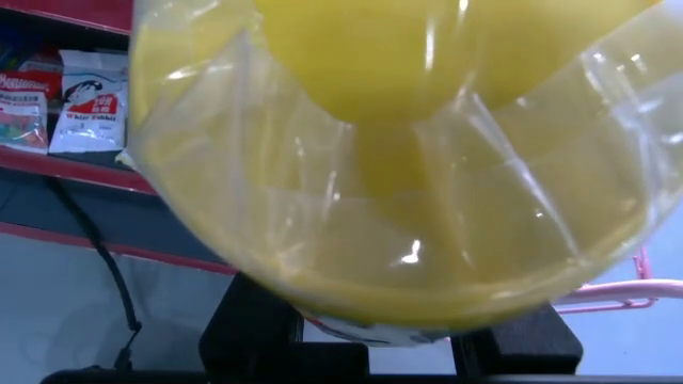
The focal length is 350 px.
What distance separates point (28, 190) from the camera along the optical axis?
1.046 meters

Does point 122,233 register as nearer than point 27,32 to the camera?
No

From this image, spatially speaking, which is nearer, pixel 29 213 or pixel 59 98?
pixel 59 98

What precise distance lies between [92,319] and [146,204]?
1.150ft

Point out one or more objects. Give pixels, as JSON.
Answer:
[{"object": "yellow-lidded chip canister", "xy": [395, 160]}]

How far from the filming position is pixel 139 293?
3.389ft

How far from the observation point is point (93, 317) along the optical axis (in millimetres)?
998

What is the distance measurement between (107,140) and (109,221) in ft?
1.478

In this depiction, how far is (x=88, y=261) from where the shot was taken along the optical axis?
3.448ft

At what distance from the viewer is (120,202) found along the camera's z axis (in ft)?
3.495

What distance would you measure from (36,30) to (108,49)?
0.532 ft

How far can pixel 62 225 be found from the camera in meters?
1.019

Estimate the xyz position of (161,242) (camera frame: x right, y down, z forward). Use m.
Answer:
(-0.528, 0.144, 1.038)

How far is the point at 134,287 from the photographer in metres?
1.038

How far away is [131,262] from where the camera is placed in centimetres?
106.2

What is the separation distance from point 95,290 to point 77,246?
15.1 cm

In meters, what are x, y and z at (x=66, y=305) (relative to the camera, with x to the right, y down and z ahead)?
(-0.780, 0.317, 1.001)

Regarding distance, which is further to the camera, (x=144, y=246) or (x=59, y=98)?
(x=144, y=246)
